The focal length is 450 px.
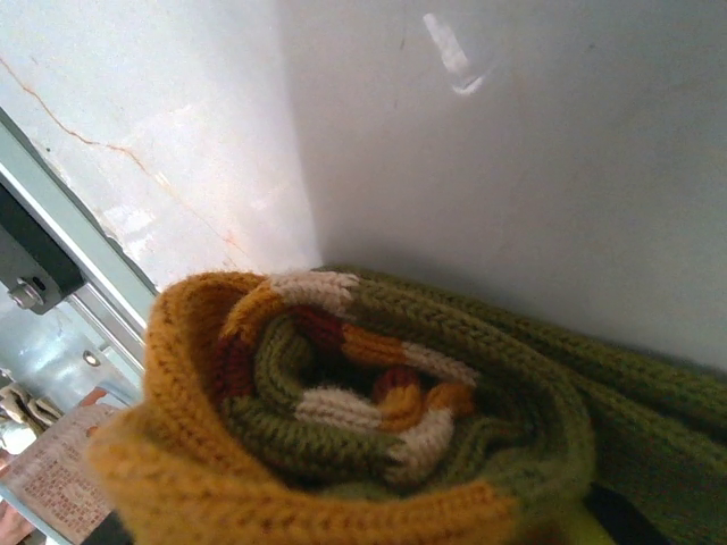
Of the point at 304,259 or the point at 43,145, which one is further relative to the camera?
the point at 43,145

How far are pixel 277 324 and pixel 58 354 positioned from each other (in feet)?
0.81

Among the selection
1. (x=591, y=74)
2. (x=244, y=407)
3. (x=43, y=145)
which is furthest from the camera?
(x=43, y=145)

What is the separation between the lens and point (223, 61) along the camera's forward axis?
0.199 ft

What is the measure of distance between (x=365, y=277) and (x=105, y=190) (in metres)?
0.08

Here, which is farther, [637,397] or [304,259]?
[304,259]

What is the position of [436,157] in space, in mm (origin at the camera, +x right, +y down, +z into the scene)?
(8, -13, 51)

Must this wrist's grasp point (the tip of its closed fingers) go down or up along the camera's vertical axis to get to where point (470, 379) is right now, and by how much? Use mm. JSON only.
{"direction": "up", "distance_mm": 20}

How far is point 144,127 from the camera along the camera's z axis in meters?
0.08

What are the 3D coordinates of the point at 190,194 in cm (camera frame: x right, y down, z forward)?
(-3.4, -1.5, 8.6)

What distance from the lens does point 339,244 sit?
0.232 feet

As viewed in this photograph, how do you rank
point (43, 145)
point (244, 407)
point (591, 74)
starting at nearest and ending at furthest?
point (591, 74)
point (244, 407)
point (43, 145)

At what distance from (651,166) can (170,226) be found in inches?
3.57

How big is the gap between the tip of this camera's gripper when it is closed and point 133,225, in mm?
76

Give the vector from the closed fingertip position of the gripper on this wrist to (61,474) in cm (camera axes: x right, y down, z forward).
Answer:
(-14.4, 6.1, 11.5)

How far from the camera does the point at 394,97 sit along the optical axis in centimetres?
5.0

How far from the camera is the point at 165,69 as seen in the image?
0.07m

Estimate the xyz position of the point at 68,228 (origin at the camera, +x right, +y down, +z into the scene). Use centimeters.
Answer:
(-9.9, -1.4, 14.8)

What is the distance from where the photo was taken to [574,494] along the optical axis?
2.02 inches

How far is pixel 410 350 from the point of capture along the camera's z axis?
0.06 m

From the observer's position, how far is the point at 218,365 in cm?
6.1

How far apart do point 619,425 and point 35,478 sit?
0.25 metres

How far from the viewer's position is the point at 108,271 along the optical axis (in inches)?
6.10

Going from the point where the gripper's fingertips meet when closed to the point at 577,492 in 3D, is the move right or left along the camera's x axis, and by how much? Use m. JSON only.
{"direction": "right", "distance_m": 0.023}

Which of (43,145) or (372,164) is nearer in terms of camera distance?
(372,164)

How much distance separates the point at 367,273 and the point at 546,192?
0.099ft

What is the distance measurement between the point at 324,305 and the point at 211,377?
0.02 metres
